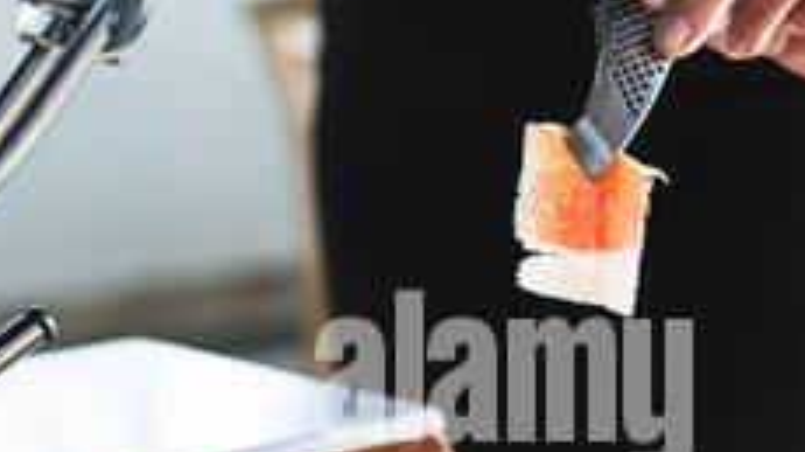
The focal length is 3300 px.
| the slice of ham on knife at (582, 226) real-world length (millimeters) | 60 |
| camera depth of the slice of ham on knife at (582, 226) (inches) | 40 |
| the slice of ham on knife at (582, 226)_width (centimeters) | 4 |
